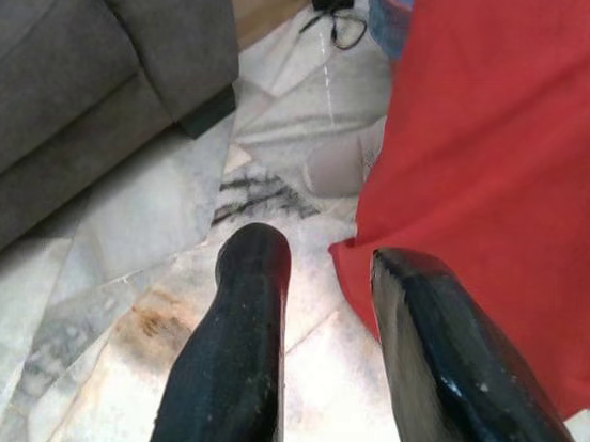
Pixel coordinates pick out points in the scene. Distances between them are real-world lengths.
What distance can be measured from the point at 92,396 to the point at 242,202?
40.3 centimetres

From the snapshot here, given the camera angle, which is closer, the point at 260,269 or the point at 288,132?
the point at 260,269

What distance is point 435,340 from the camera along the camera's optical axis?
6.3 centimetres

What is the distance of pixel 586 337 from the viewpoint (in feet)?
1.150

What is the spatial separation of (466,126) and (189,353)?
1.039 feet

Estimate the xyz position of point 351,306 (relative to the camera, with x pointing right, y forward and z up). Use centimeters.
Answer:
(8.6, 66.7, -13.3)

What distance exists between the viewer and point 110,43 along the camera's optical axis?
0.648m

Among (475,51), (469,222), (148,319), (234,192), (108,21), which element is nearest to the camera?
(475,51)

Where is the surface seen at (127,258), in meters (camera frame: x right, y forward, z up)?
(-0.305, 0.792, -0.069)

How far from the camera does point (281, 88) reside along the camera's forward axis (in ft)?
3.091

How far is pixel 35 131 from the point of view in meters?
0.653

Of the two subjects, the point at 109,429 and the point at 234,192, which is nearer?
the point at 109,429

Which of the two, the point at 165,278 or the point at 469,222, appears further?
the point at 165,278

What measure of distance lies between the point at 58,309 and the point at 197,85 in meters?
0.472

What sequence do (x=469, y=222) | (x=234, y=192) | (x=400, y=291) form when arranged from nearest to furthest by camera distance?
(x=400, y=291)
(x=469, y=222)
(x=234, y=192)

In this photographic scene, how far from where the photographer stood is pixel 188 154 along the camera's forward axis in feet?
2.932

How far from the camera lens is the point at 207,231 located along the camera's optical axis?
0.790 meters

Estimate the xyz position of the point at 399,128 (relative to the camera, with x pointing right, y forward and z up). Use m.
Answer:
(0.094, 0.396, 0.084)

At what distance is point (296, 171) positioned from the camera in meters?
0.821

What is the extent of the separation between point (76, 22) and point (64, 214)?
41.1 centimetres

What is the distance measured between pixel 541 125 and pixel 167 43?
2.020 ft

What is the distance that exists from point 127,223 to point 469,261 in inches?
25.67

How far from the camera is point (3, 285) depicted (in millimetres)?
817
